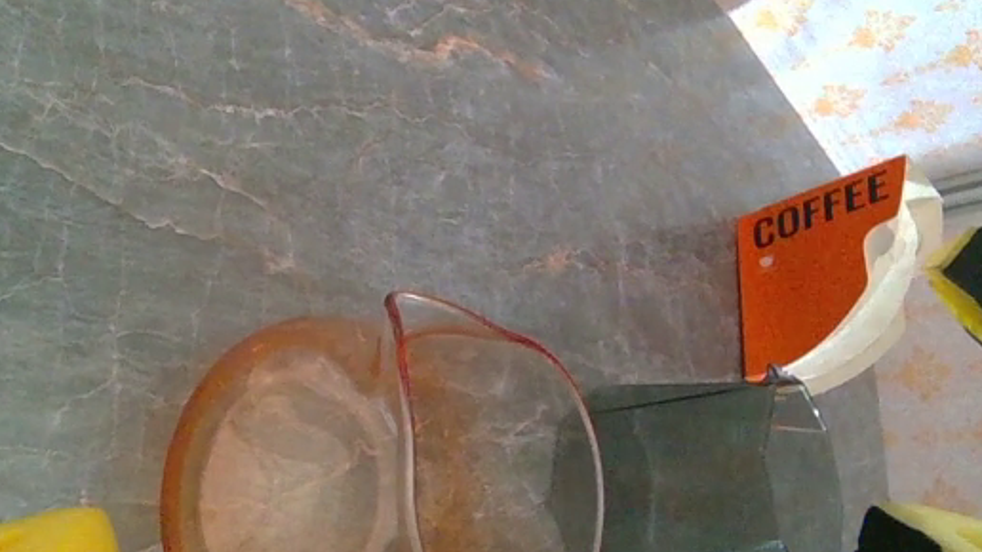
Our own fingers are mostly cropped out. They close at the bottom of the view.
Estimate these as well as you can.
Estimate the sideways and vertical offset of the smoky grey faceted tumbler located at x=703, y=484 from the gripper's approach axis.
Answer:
Move 8.4 cm right and 12.7 cm down.
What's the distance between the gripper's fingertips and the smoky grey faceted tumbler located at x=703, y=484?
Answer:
21.5 cm from the fingertips.
